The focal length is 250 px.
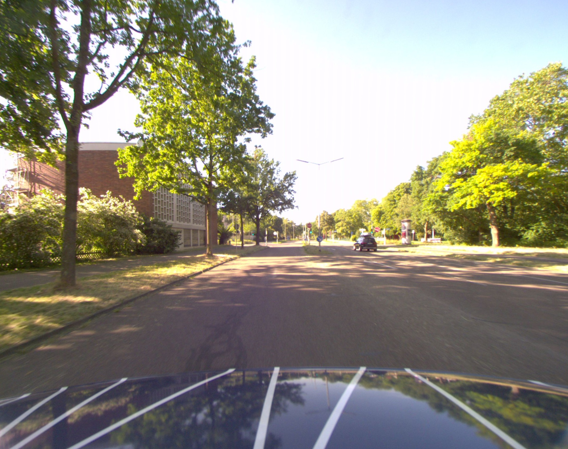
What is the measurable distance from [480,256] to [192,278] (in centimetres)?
2079

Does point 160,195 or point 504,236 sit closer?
point 160,195

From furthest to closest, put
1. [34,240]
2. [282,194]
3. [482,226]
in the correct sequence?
[282,194] → [482,226] → [34,240]

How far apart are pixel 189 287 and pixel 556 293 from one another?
11658 mm

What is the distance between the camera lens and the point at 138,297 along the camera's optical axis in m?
6.89

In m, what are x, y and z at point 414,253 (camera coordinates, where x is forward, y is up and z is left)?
(25.96, -2.99, -13.09)

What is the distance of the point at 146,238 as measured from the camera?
2229 centimetres

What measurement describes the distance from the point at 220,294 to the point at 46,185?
26677 millimetres

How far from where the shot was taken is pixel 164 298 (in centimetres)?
726

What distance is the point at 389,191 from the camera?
80.3 m

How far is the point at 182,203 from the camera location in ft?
103

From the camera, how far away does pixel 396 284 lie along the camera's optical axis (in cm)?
857

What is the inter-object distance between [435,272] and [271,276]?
7.75m

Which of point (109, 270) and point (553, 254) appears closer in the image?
point (109, 270)

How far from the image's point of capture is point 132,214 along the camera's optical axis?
1870 cm

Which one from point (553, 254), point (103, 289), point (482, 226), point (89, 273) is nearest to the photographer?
point (103, 289)

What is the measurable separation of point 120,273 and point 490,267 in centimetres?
1871

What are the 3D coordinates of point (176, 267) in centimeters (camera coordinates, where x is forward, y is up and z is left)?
(1336, -234, 577)

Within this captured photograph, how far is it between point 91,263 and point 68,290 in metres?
10.2

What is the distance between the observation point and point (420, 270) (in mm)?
12768

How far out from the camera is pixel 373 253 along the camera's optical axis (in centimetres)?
2566

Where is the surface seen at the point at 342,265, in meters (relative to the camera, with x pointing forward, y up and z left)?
(14.44, -2.35, -3.26)

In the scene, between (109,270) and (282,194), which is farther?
(282,194)
